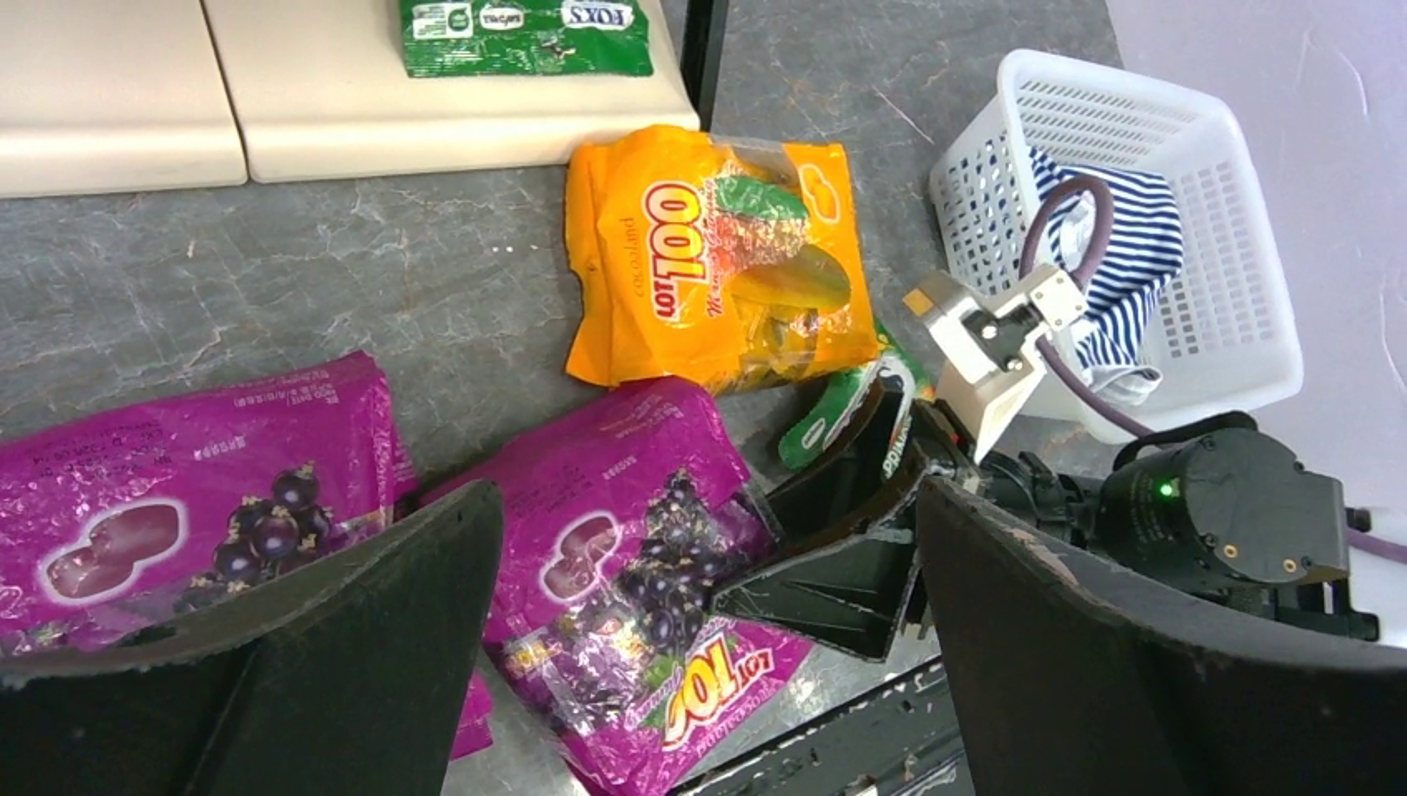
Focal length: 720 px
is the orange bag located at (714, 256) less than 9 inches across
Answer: yes
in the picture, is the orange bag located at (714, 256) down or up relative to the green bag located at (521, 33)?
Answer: down
